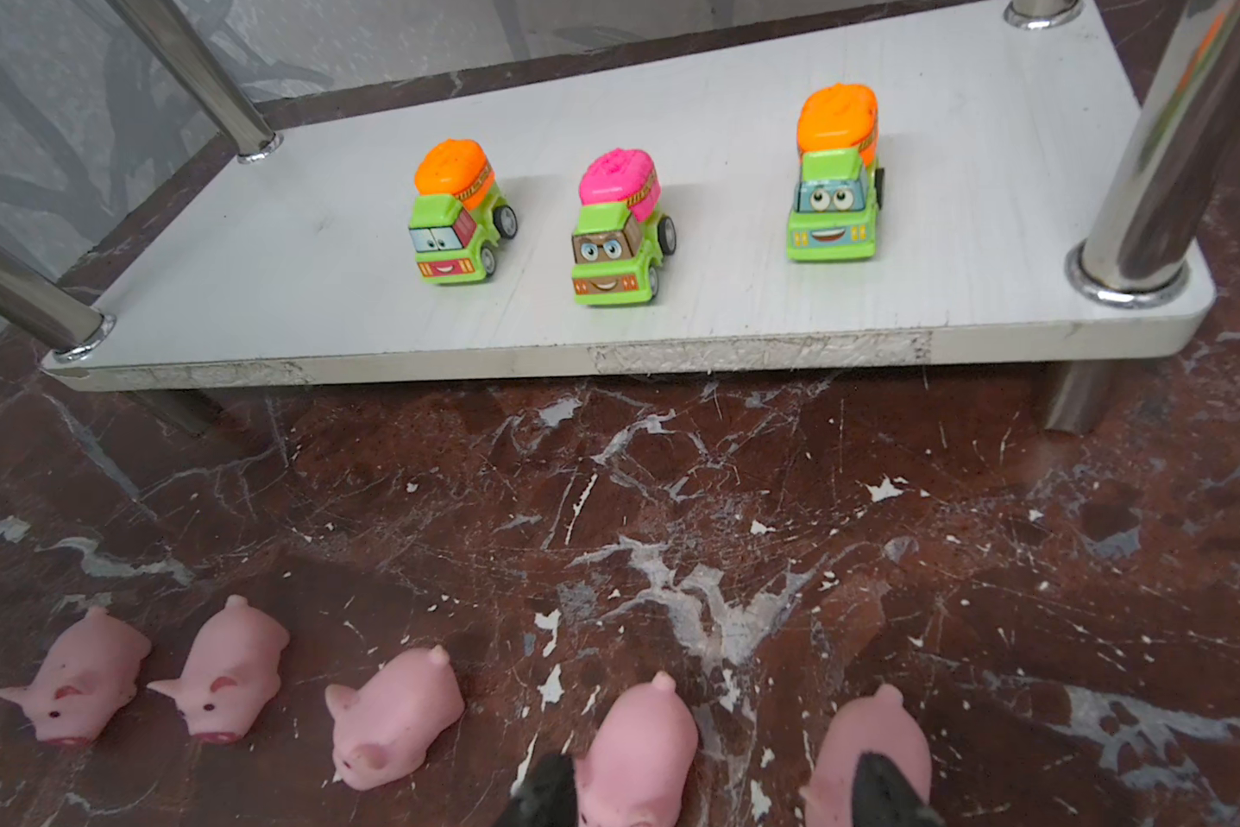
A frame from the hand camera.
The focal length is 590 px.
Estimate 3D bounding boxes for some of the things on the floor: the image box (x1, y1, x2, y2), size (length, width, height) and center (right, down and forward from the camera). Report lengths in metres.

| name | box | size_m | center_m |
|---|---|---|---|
| pink pig toy | [325, 646, 465, 790] | [0.041, 0.031, 0.026] | [-0.072, 0.102, 0.213] |

